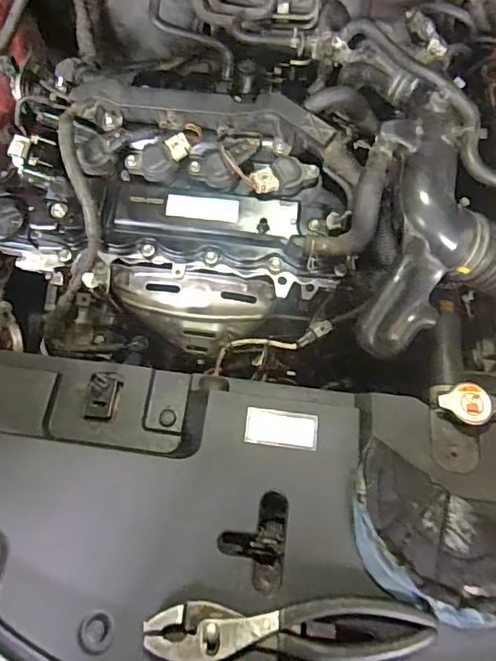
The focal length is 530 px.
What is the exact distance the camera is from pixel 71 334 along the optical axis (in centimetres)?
76.6

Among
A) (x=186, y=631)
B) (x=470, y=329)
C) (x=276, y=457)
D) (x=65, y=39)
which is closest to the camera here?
(x=186, y=631)

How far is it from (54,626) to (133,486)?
13.0 cm

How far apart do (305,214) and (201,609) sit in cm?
42.0

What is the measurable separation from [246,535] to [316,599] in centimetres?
7.9

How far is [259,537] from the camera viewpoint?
0.54 meters

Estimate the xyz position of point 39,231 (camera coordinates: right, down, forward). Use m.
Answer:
(-0.256, -0.123, 0.631)

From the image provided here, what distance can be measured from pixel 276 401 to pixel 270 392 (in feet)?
0.05

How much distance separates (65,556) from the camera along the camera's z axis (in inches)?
21.09

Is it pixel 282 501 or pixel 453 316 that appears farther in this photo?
pixel 453 316

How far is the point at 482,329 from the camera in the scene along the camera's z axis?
71.1cm

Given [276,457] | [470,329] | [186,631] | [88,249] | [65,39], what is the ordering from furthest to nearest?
1. [65,39]
2. [470,329]
3. [88,249]
4. [276,457]
5. [186,631]

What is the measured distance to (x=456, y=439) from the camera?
0.58 m

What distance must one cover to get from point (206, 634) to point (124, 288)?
430mm

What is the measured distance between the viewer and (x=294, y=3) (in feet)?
2.76

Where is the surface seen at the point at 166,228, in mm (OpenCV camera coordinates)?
(-100, -128, 640)

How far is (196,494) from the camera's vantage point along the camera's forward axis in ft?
1.79

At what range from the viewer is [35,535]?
0.54 metres

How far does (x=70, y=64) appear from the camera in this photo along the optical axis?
710mm

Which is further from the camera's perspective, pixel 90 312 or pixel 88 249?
pixel 90 312

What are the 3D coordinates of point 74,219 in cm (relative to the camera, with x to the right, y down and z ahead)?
(-20.9, -13.6, 62.1)

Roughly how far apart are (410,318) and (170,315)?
12.74 inches

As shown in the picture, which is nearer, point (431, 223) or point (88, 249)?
point (431, 223)
